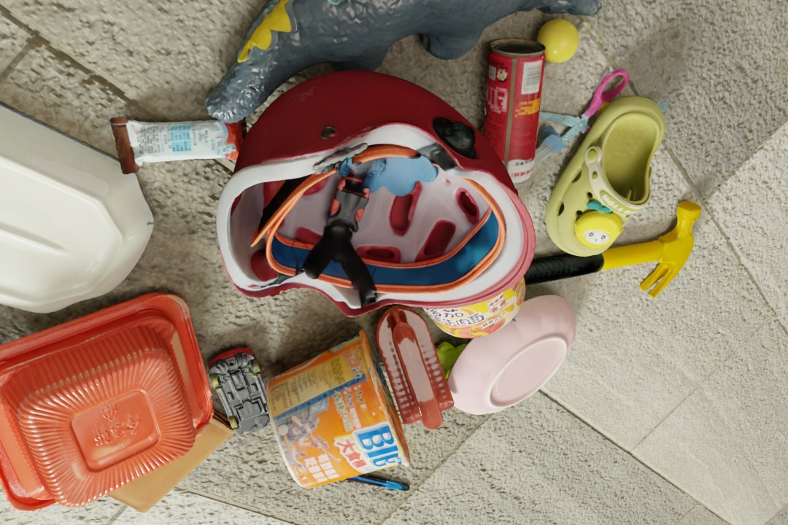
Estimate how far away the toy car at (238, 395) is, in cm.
69.9
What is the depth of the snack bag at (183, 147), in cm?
54.6
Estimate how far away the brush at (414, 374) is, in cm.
74.0
